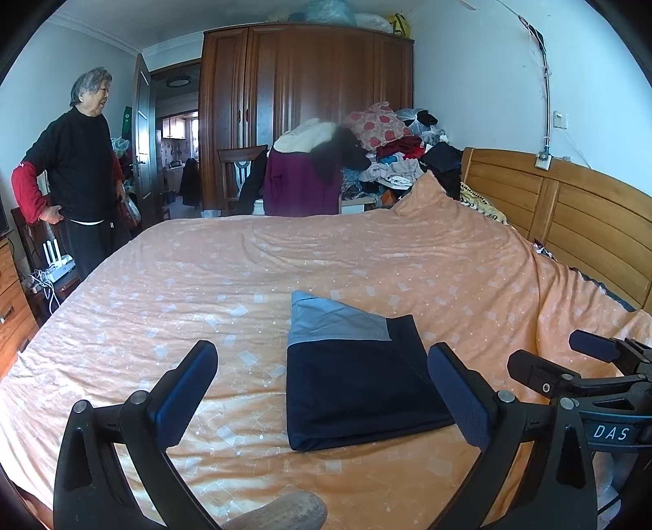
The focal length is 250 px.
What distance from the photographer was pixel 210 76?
1.508 m

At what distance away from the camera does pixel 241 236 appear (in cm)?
103.8

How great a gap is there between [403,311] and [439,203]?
917 mm

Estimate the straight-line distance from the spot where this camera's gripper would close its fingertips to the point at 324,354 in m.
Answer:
0.329

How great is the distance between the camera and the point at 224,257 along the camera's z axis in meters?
0.861

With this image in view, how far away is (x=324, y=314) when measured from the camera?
543 millimetres

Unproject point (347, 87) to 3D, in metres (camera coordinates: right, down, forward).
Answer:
(0.194, -1.608, 1.751)

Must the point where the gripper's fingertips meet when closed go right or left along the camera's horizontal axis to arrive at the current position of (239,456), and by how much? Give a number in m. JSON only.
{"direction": "left", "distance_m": 0.123}

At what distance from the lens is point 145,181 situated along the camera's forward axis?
191.7cm

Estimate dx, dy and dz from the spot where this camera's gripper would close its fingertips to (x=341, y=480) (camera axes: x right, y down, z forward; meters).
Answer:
(0.022, 0.238, 0.115)

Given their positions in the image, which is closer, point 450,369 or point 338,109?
point 450,369

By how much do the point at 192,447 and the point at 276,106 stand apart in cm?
223.6

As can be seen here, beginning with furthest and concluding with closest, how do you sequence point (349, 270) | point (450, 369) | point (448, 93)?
1. point (448, 93)
2. point (349, 270)
3. point (450, 369)

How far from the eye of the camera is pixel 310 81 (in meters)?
1.690

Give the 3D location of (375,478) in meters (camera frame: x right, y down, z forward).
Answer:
(0.067, 0.273, 0.246)

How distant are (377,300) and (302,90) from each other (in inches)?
77.62

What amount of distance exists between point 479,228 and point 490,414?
3.553ft

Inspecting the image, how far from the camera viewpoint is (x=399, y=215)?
1.326 metres

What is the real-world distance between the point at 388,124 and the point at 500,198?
3.125 ft

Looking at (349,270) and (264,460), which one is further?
(349,270)

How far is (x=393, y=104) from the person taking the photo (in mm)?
1855

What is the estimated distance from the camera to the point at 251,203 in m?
1.657

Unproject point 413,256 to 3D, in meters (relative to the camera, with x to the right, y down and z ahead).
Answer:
(0.322, -0.060, 0.885)

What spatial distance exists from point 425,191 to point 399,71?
1.446 metres

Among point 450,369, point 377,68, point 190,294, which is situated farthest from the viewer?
point 377,68

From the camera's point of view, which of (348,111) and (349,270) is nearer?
(349,270)

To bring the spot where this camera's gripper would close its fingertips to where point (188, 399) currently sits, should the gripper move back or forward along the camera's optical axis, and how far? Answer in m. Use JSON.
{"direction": "back", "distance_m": 0.053}
